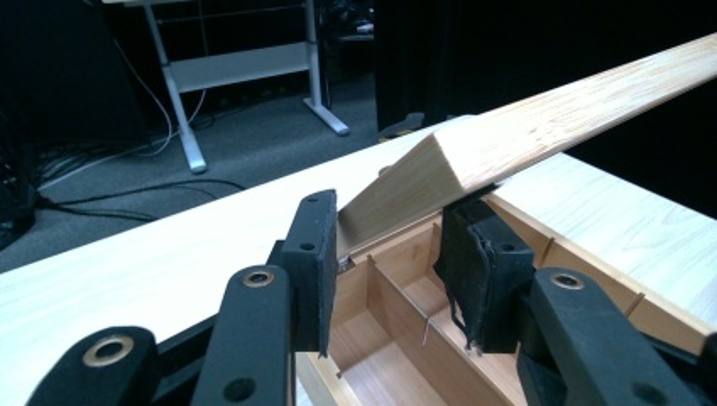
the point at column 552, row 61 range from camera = 116 centimeters
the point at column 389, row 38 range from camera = 168 centimeters
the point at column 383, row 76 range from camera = 182 centimeters
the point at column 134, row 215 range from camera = 144 centimeters
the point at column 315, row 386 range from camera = 24 centimeters
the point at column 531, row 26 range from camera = 119 centimeters
